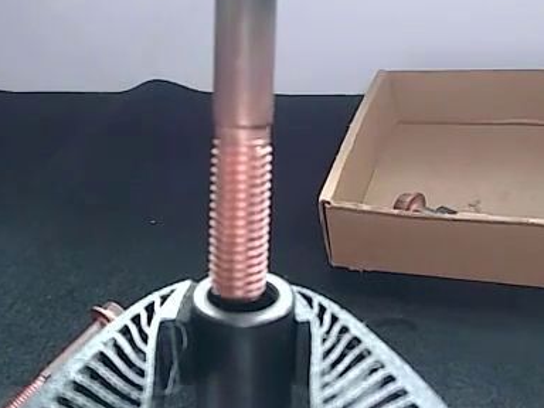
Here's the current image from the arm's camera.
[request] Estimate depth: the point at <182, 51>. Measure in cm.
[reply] 49.9 centimetres.
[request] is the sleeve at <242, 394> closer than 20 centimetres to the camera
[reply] Yes.
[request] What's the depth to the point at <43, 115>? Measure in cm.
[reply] 54.8 centimetres.
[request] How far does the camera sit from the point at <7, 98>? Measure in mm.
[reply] 592 millimetres.
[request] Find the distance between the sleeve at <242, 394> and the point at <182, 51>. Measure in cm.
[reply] 41.5 centimetres.
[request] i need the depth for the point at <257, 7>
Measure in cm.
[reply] 9.7 centimetres.
